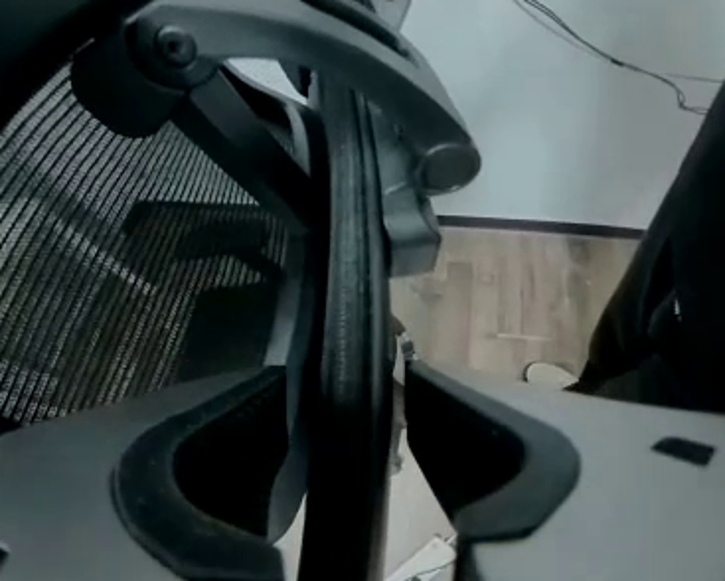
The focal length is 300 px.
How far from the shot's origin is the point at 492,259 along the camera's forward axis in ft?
3.774

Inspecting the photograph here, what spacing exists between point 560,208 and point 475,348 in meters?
0.628

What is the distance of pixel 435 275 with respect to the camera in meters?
1.178

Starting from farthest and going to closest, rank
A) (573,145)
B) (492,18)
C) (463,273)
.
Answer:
1. (463,273)
2. (573,145)
3. (492,18)

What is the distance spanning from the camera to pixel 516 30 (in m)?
0.531

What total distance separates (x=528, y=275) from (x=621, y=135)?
0.602m

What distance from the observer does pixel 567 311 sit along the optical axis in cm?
101.3

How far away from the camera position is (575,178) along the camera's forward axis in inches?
34.70

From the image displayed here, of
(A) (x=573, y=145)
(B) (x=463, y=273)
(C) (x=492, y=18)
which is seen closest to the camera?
(C) (x=492, y=18)

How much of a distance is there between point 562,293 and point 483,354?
1.297 feet

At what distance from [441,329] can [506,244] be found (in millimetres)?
451

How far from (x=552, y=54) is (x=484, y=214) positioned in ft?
2.141

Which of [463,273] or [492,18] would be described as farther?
[463,273]

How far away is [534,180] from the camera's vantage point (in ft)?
3.081

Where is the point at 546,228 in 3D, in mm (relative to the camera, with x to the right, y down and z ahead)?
(762, -232, 1107)

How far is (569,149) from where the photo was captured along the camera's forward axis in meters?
0.793

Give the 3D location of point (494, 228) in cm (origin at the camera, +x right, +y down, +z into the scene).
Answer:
(56.0, -24.8, 117.9)

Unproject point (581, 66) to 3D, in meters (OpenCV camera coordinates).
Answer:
(0.609, -0.572, 0.556)

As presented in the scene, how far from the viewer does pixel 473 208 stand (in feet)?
3.695

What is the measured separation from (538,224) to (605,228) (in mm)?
294

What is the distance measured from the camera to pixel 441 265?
1188 mm

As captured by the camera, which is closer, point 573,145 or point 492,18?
point 492,18
